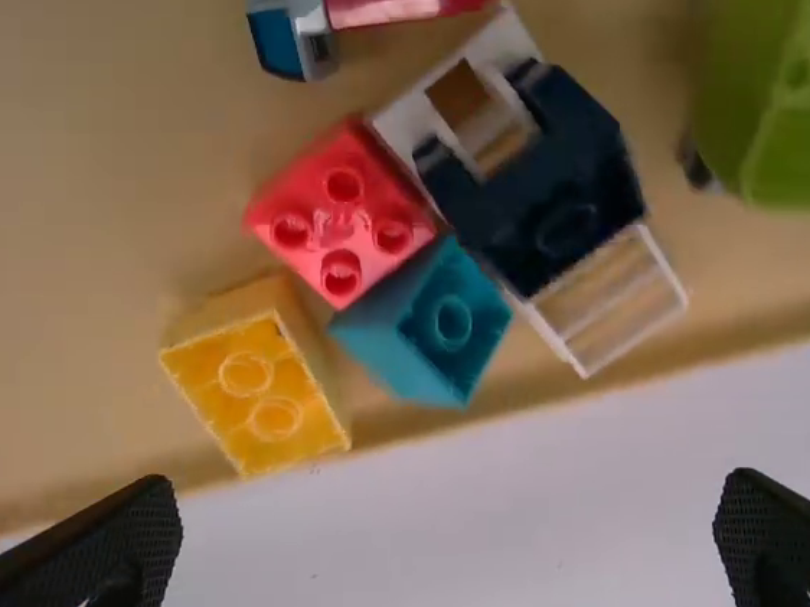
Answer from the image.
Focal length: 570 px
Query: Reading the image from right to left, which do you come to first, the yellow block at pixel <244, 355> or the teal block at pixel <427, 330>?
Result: The teal block
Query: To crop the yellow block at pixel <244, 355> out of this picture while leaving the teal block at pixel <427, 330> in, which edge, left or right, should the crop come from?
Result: Left
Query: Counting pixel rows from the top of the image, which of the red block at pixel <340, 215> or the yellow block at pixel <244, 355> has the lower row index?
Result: The red block
